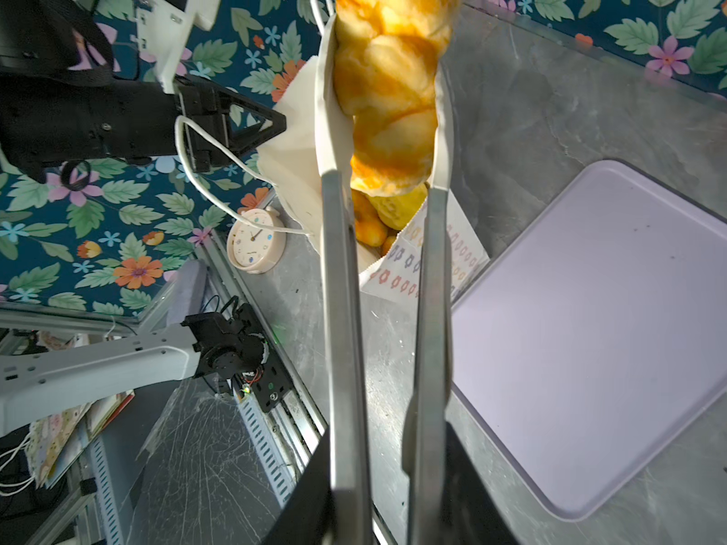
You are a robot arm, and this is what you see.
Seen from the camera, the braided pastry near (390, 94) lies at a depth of 12 centimeters.
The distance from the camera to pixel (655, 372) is 34 centimeters.
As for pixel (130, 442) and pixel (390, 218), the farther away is pixel (130, 442).
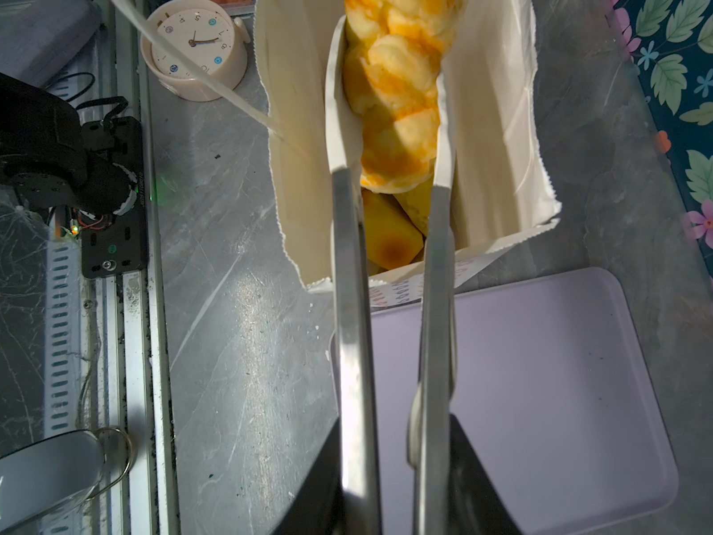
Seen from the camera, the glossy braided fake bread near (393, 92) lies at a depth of 12 centimeters.
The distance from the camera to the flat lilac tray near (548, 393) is 35 centimeters.
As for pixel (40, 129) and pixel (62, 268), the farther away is pixel (62, 268).
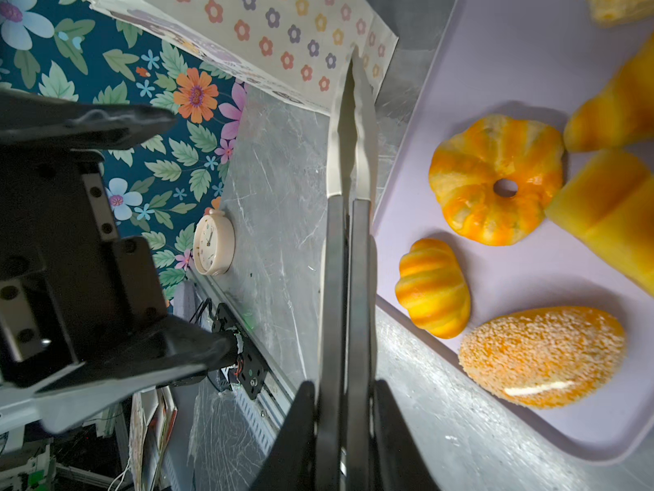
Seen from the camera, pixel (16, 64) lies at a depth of 46 centimeters.
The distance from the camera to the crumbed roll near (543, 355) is 19 centimeters.
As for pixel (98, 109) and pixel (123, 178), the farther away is pixel (123, 178).
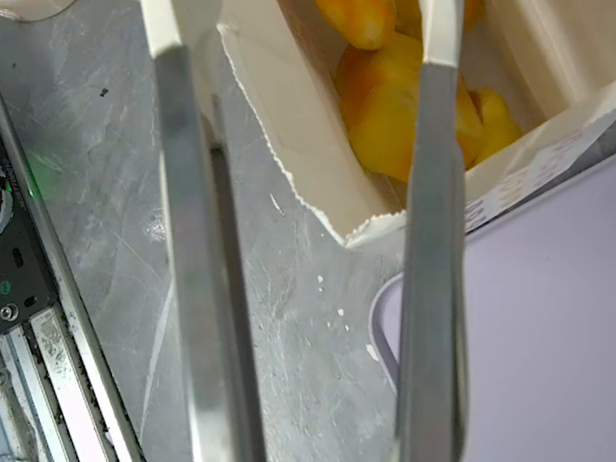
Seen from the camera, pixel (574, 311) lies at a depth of 38 centimeters.
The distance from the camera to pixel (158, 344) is 44 centimeters.
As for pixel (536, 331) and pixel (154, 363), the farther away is pixel (154, 363).
